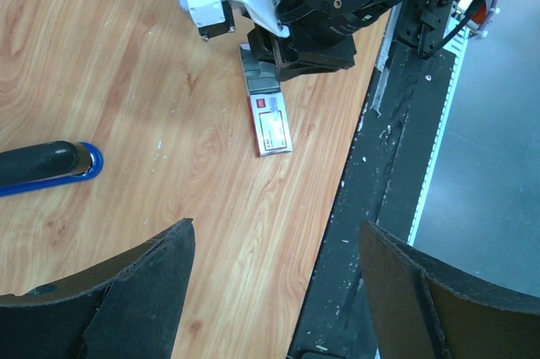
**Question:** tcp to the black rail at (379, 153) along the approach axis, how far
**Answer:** 0.228 m

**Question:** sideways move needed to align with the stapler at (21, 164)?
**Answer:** 0.200 m to the left

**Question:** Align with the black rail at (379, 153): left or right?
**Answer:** Right

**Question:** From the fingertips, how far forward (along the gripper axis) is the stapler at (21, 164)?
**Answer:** 0.097 m

